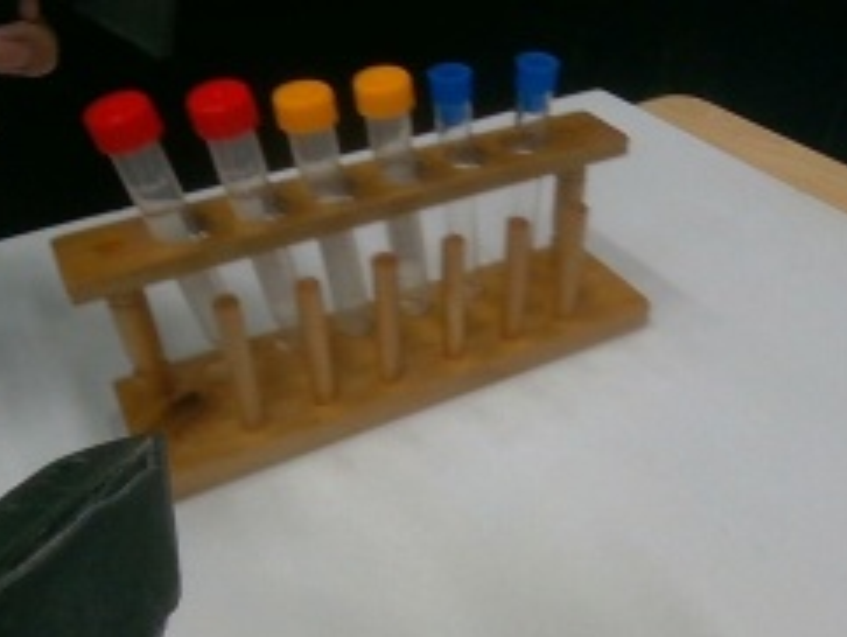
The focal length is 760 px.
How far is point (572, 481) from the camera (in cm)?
30.3
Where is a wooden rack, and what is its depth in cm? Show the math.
Pixel: (264, 397)
Endpoints: (132, 362), (583, 250)
Size in pixels = sqrt((583 - 132)^2 + (362 - 250)^2) = 465 px
True size ≈ 19.3 cm
Depth = focal length * true size / size in pixels = 760 * 19.3 / 465 = 31.5 cm
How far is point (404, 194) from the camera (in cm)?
30.0
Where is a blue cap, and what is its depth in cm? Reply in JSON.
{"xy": [537, 64], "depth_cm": 30.5}
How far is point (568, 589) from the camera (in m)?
0.27
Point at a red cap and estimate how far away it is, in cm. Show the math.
Pixel: (120, 117)
Endpoints: (92, 136), (151, 107)
Size in pixels = sqrt((151 - 92)^2 + (136 - 107)^2) = 66 px
True size ≈ 2.1 cm
Depth = focal length * true size / size in pixels = 760 * 2.1 / 66 = 24.2 cm
